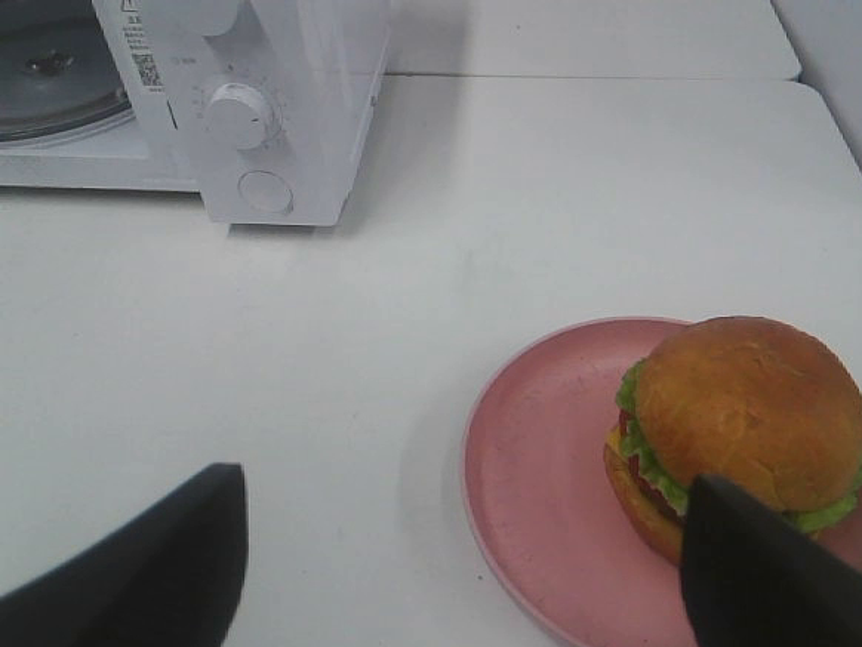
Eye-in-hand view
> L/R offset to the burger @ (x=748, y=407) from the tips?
right by 0.108 m
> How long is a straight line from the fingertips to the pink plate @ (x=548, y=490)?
around 0.265 m
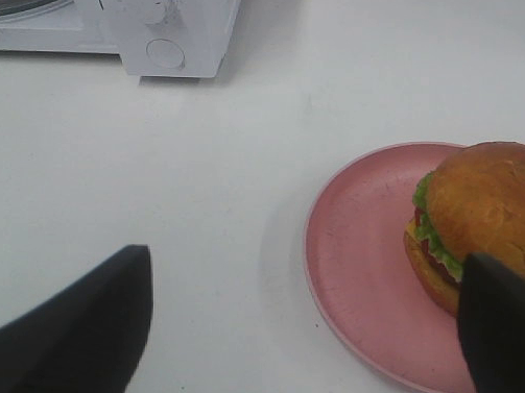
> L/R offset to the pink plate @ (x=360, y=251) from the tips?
right by 0.035 m
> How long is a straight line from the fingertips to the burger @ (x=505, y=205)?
around 0.208 m
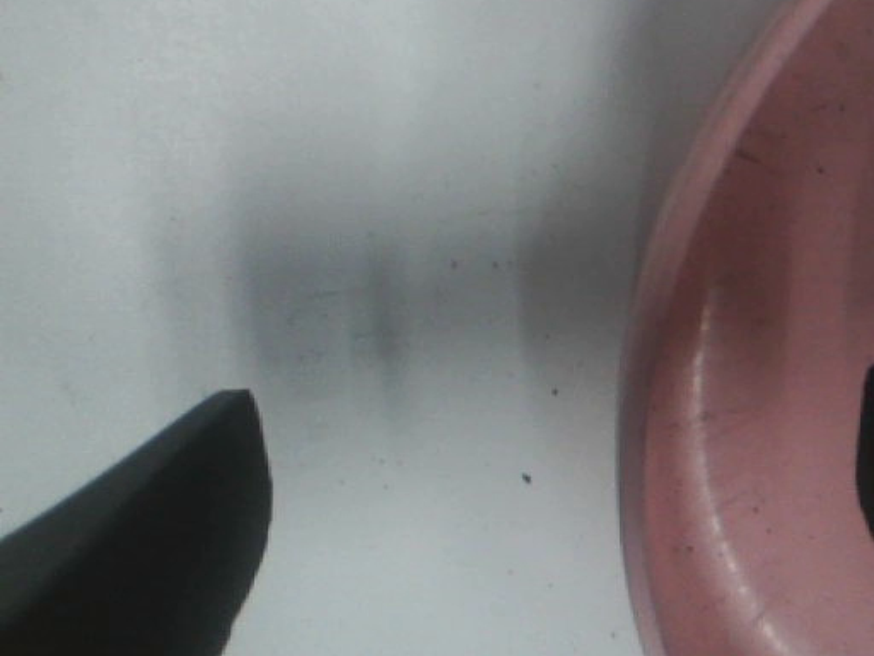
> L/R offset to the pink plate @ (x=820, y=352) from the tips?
right by 0.043 m
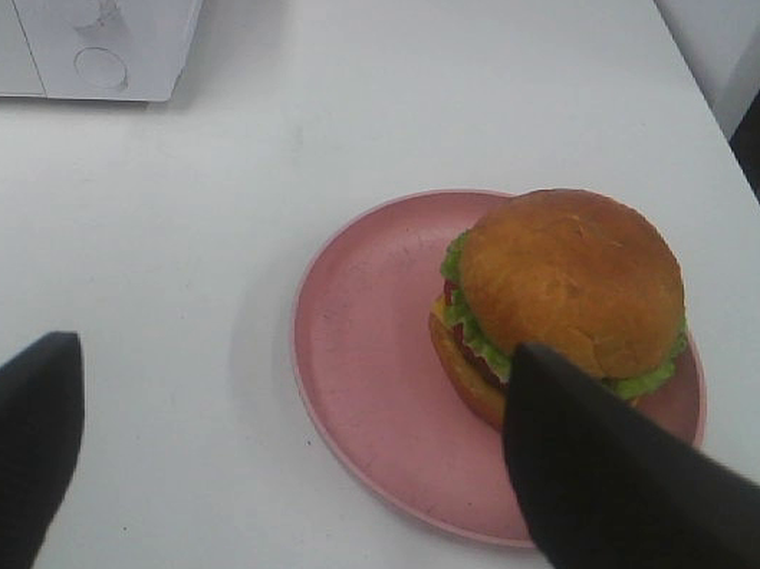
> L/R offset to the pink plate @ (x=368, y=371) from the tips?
right by 0.033 m
